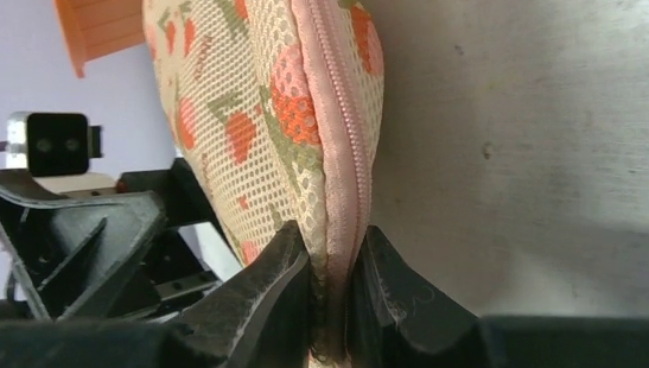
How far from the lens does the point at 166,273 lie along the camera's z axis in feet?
1.058

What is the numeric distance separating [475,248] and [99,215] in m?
0.173

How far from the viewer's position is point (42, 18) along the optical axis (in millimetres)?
744

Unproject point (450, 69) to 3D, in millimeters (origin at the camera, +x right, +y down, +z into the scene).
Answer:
(39, -36, 157)

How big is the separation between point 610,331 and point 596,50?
96 millimetres

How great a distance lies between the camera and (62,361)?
0.108 ft

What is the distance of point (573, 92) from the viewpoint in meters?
0.118

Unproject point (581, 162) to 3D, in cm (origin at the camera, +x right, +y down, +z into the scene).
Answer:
(6.2, -0.5, 12.1)

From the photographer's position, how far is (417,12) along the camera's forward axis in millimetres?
165

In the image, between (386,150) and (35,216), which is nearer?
(386,150)

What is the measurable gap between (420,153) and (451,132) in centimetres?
2.1

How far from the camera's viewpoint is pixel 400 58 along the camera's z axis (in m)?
0.180

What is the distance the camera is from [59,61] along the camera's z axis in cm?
75.9

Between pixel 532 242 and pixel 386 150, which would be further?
pixel 386 150

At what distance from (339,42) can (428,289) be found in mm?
54

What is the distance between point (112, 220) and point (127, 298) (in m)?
0.053

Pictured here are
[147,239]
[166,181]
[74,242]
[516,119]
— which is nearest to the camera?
[516,119]

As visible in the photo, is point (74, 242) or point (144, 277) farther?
point (144, 277)

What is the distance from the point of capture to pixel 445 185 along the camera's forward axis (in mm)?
176

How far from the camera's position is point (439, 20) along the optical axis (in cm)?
15.6

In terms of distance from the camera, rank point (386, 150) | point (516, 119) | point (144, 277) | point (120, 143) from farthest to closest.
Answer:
point (120, 143) → point (144, 277) → point (386, 150) → point (516, 119)

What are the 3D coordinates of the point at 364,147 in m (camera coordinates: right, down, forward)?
(0.009, -0.008, 0.111)
